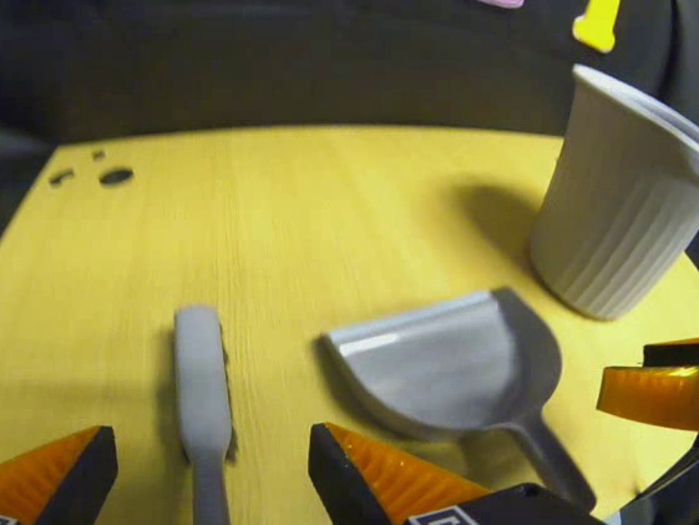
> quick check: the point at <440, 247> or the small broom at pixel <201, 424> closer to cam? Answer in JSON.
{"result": "small broom at pixel <201, 424>"}
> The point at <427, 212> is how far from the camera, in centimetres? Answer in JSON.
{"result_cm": 50.4}
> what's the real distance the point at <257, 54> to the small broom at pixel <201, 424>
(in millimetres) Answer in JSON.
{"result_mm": 521}
